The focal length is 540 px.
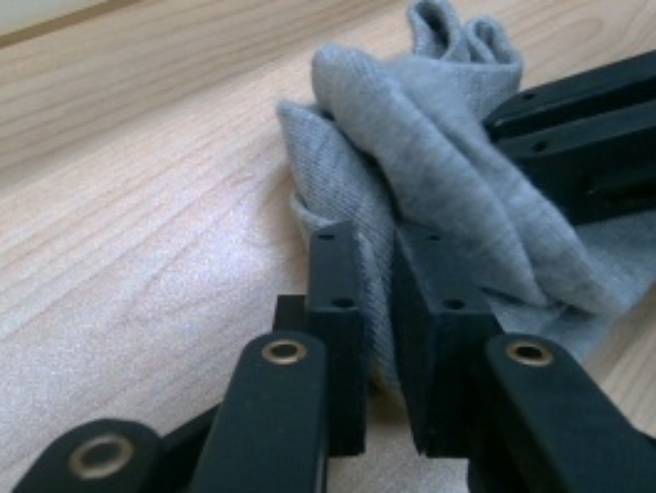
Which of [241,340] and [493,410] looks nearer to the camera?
[493,410]

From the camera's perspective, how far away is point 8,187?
0.116m

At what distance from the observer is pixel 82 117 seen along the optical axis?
130 mm

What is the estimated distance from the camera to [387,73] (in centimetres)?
9.4

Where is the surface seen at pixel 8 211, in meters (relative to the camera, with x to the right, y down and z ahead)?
(-0.068, -0.007, 0.113)

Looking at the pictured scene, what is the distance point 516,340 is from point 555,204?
4.3 centimetres

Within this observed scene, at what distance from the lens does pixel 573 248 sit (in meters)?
0.091

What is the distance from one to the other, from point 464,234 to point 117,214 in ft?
0.244

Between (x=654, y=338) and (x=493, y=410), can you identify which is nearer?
(x=493, y=410)

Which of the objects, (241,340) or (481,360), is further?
(241,340)

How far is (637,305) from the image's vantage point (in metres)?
0.133

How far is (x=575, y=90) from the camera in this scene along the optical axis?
0.104 metres

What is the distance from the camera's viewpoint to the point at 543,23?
0.195 m

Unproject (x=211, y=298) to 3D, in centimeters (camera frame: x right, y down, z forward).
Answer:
(-2.4, 1.1, 11.2)

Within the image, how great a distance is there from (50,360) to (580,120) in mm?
110

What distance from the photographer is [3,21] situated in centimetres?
13.0

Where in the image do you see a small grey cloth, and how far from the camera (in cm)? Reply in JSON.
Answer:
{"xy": [441, 177], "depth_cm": 9.0}

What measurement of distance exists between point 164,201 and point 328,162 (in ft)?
0.146
